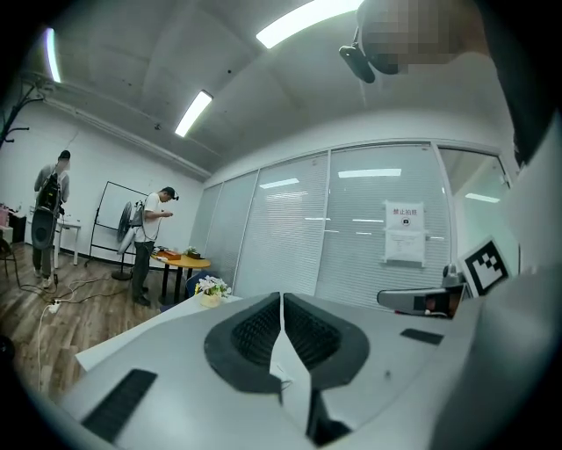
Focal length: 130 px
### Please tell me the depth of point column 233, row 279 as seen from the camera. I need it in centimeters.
Looks like 182.1 cm.

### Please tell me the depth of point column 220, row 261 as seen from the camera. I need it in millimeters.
I'd say 2099 mm.

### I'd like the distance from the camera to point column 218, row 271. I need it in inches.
Roughly 82.5 in from the viewpoint.

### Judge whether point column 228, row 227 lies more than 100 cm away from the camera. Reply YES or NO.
YES

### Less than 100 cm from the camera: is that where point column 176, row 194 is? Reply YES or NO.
NO

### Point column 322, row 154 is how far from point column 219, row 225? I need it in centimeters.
It's about 208.5 cm.

